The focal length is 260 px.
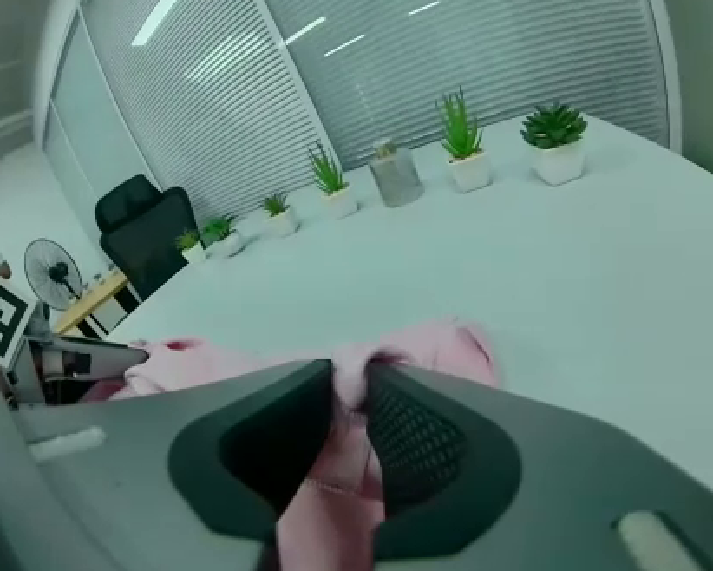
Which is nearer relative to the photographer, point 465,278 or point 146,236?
point 465,278

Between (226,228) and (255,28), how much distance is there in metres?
0.709

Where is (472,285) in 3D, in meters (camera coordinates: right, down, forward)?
(0.091, 0.002, 0.197)

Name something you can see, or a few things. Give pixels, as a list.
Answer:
- standing fan [54, 268]

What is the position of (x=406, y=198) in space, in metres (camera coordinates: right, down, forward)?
(0.076, -0.127, 0.370)

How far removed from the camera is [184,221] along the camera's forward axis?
113.3 centimetres

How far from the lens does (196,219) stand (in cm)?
129.8

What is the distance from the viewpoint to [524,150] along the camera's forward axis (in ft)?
1.134

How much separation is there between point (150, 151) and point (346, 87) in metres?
1.184

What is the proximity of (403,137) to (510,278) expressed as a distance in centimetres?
69.7

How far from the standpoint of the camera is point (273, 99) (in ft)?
2.416

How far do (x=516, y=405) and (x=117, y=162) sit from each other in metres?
2.145

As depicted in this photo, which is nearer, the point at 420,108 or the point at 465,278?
the point at 465,278

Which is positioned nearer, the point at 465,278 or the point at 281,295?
the point at 465,278

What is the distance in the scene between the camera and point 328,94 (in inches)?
26.99

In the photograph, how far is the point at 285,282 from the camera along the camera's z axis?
338 mm

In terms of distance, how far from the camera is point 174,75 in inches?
29.45

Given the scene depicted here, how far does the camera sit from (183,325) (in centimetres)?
36.3
